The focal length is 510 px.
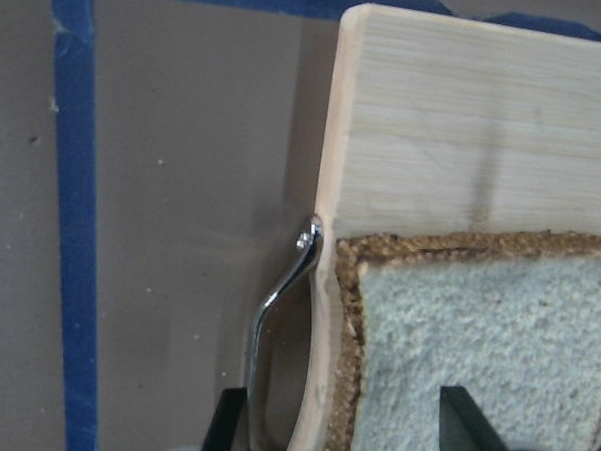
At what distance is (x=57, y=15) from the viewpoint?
0.424ft

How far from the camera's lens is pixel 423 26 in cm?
14.0

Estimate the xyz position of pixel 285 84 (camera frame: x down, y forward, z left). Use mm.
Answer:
(-41, 147, 4)

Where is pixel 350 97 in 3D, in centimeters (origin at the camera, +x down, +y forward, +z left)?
(-3.6, 14.1, -1.4)

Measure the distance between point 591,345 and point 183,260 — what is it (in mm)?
143

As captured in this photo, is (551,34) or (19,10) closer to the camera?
(19,10)

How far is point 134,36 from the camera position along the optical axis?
13.5 cm

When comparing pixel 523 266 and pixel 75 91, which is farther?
pixel 523 266

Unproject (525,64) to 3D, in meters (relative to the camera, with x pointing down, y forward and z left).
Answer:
(-0.048, 0.150, -0.067)

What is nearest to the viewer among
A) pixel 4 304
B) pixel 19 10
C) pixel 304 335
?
pixel 19 10

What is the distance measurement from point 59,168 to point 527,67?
0.139 m

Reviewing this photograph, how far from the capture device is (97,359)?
160 mm

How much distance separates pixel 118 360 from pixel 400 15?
134 millimetres

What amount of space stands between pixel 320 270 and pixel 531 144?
7.8 cm

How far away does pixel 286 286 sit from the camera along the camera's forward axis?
16.1 cm

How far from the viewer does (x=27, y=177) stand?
0.457 feet

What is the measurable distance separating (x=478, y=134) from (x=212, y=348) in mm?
109

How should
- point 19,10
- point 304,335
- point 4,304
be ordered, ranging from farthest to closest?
1. point 304,335
2. point 4,304
3. point 19,10

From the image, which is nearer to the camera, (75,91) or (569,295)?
(75,91)

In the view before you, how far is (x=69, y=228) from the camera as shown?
0.146 m

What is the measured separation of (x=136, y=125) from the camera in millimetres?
141

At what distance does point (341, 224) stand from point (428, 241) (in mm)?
28

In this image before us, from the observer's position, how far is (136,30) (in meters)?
0.134
